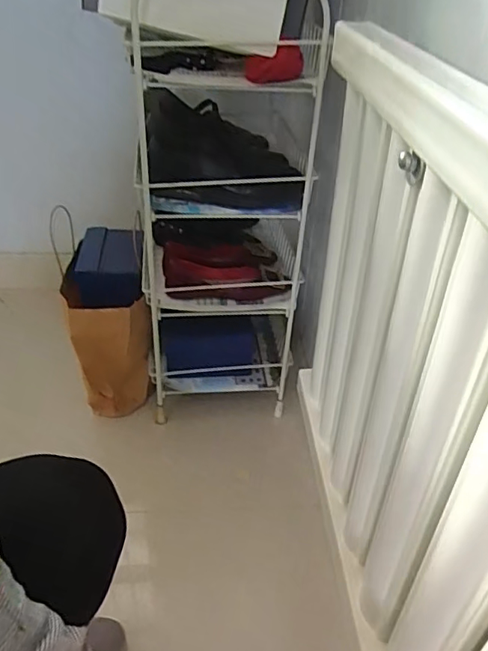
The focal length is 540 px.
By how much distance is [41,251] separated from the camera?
149.5 centimetres

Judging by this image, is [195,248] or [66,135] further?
[66,135]

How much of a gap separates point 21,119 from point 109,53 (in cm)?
34.3

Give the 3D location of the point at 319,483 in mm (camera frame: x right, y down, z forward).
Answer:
(105, 217, 721)

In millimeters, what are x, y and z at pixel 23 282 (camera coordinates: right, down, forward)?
(-610, -116, 1520)

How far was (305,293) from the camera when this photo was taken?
3.728ft

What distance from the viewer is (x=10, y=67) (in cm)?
133.5

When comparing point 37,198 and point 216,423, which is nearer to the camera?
point 216,423

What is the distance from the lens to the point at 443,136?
0.328 meters

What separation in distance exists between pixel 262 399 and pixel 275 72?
68.0cm

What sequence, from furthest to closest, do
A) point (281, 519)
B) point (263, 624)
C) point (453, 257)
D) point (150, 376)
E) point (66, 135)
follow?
point (66, 135), point (150, 376), point (281, 519), point (263, 624), point (453, 257)

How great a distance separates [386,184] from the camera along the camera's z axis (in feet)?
1.617

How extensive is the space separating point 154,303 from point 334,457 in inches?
18.68

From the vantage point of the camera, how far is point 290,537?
99.8 cm

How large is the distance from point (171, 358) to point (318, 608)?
544mm

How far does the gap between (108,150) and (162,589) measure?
3.400ft

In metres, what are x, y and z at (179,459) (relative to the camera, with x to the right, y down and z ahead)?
(-0.138, 0.288, 1.136)

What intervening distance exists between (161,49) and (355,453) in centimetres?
62.5

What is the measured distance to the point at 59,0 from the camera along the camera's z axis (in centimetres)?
117.0

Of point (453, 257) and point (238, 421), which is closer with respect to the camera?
point (453, 257)

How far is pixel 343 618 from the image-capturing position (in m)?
0.850

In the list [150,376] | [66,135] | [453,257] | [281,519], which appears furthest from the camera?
[66,135]

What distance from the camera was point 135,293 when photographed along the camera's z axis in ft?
3.355
